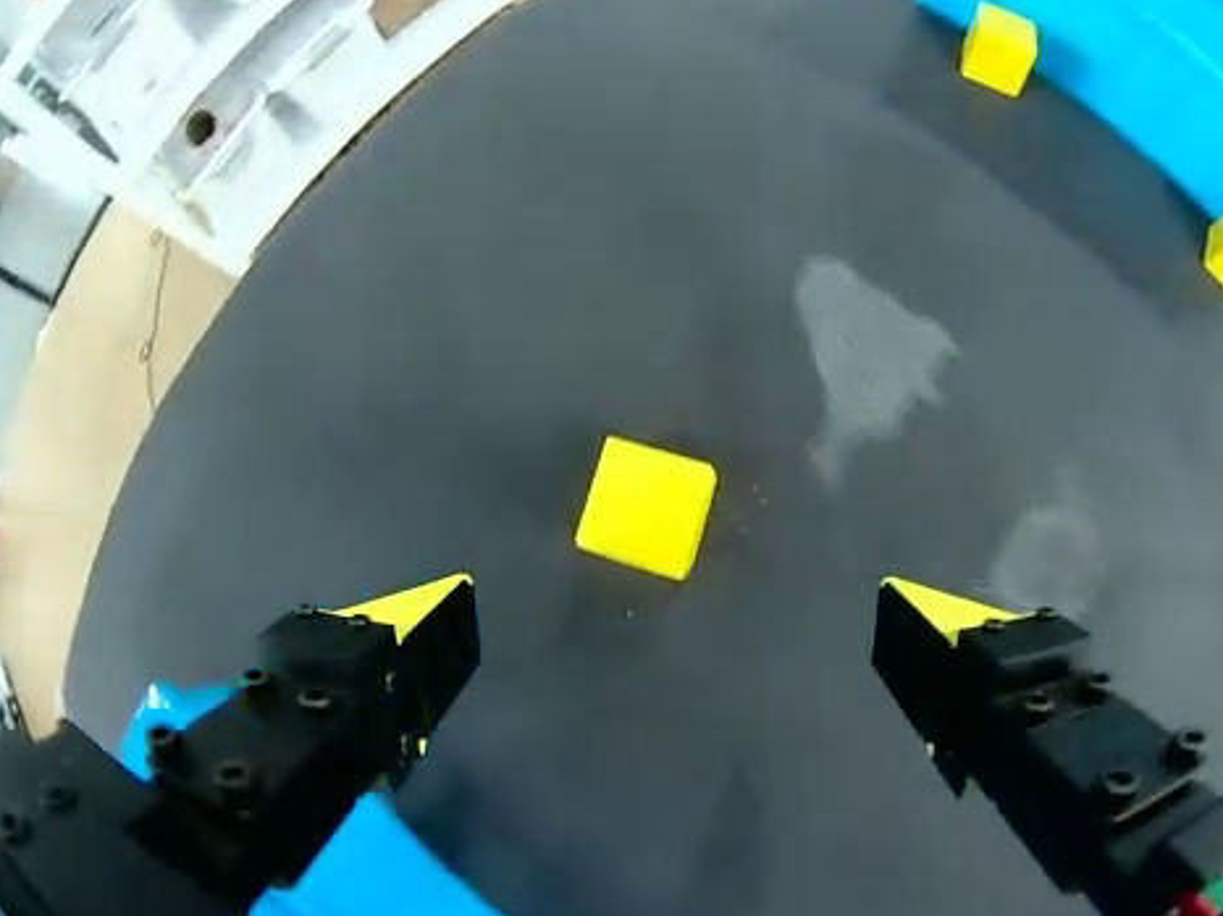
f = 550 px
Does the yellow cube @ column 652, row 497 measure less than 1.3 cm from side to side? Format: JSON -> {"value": false}
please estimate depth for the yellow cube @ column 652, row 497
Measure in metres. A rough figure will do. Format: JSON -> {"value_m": 0.14}
